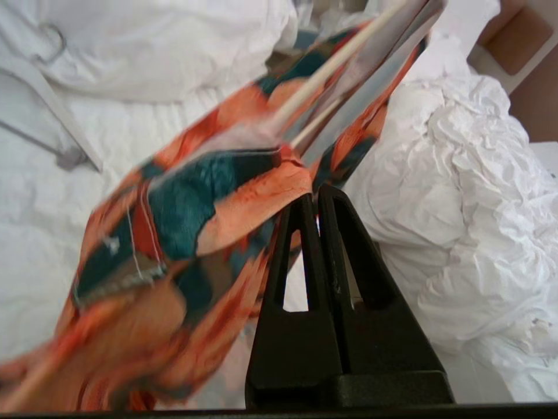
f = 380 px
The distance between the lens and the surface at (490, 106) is 1.56 m.
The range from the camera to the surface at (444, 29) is 1.87 m.
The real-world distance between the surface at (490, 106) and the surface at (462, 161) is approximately 0.50 m.
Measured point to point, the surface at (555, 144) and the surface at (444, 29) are 0.89 m apart.
